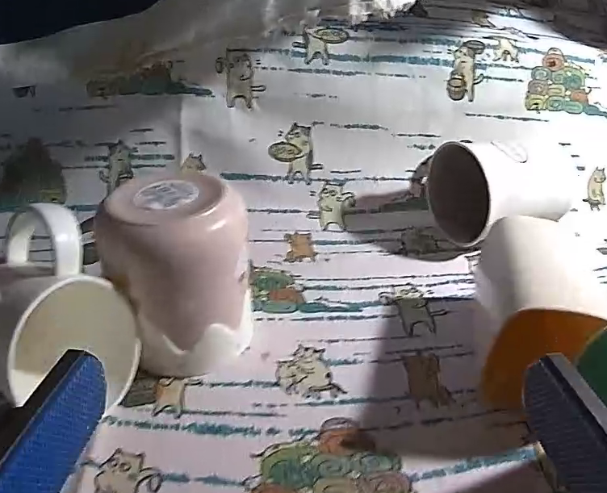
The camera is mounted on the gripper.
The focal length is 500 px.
Say which is more distant from the camera: the spot at pixel (254, 266) or the spot at pixel (237, 423).
=> Between the spot at pixel (254, 266) and the spot at pixel (237, 423), the one lying at greater depth is the spot at pixel (254, 266).
distance camera the spot at pixel (502, 316)
=> From the viewpoint of this photo, the spot at pixel (502, 316) is 219 mm away.
Based on this photo, what's the distance between the spot at pixel (502, 316) and the spot at pixel (484, 301)?
=> From the spot at pixel (502, 316) to the spot at pixel (484, 301) it is 45 mm.
